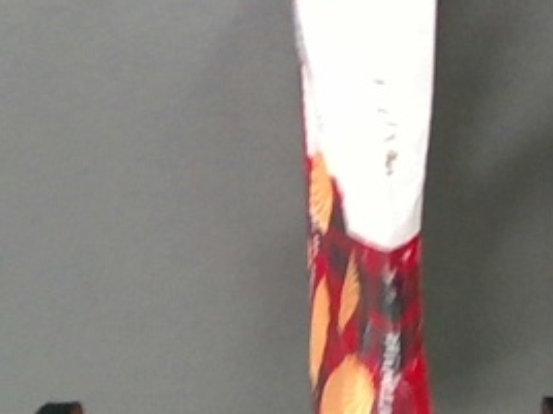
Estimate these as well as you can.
the cookie box seen at column 366, row 101 distance from viewpoint - 22 centimetres
the point at column 112, row 334 distance from viewpoint - 38 centimetres
the point at column 131, row 375 depth - 38 centimetres
Euclidean distance the point at column 131, row 375 to the cookie box seen at column 366, row 101 - 22 centimetres
depth at the point at column 40, row 291 - 37 centimetres
